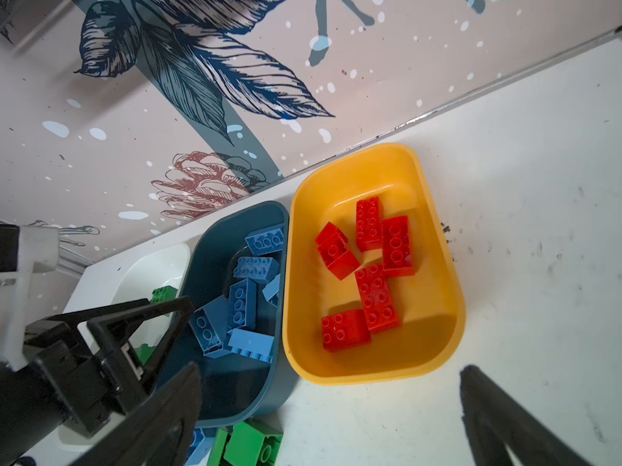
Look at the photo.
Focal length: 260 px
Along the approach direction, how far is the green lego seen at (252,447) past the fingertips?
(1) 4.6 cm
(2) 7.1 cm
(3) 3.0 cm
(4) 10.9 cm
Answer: (2)
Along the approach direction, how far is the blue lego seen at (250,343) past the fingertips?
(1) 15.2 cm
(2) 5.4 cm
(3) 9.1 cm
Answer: (1)
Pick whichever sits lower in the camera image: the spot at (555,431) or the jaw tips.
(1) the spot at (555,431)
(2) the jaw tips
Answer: (1)
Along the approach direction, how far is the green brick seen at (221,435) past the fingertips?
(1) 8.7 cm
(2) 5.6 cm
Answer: (1)
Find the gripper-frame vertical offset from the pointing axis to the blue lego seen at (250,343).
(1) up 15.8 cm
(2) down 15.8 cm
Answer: (2)
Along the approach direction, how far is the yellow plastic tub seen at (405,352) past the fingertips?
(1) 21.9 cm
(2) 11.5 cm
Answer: (2)
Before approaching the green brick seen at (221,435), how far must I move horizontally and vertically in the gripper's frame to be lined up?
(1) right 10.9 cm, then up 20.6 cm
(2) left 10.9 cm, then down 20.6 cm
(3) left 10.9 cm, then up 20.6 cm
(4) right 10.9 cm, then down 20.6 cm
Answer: (2)
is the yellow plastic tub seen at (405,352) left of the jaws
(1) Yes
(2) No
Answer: (2)
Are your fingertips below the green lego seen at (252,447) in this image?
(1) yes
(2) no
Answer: (2)
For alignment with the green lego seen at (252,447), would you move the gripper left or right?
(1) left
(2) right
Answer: (1)
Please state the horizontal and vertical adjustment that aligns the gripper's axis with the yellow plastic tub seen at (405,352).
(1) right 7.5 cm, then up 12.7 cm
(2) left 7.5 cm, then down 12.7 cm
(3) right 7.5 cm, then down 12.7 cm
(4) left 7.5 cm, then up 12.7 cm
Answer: (3)
